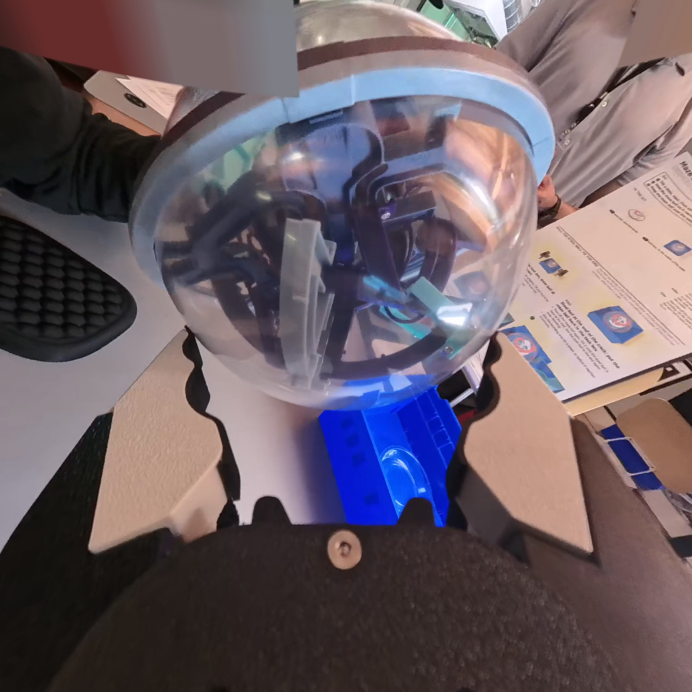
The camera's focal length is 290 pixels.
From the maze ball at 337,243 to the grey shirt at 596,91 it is 1073 mm.
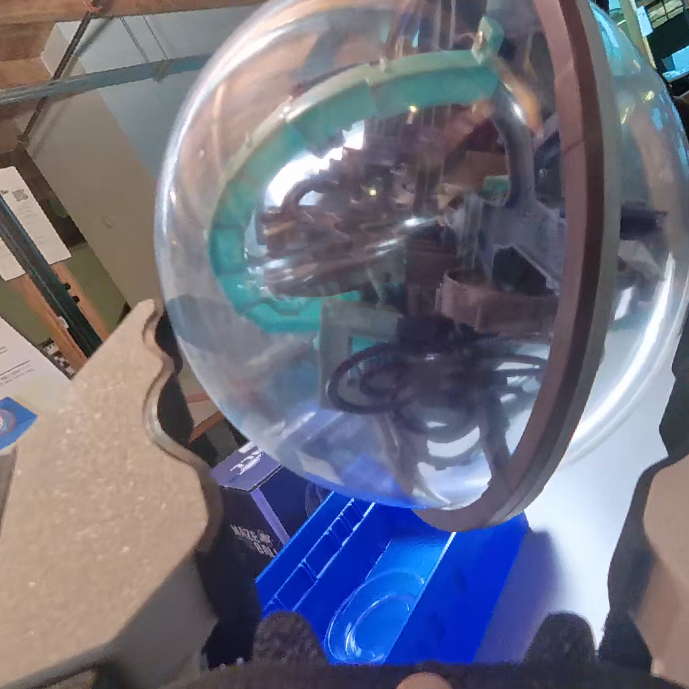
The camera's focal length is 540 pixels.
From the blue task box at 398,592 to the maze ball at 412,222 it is 556 mm.
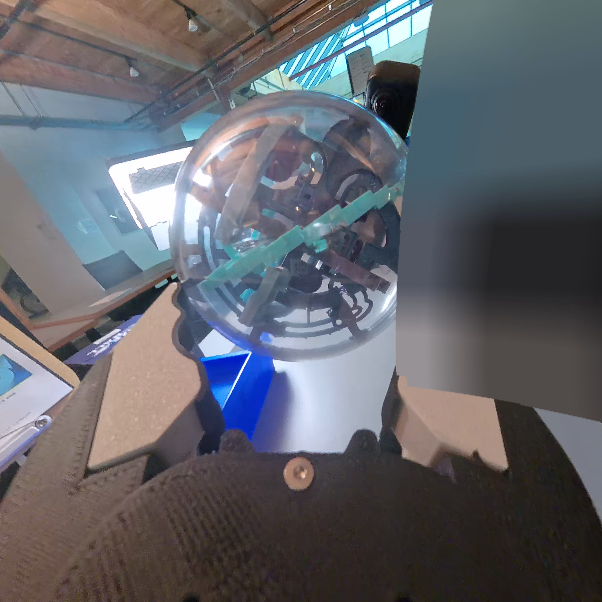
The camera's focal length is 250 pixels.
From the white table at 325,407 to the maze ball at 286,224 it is 357 mm.
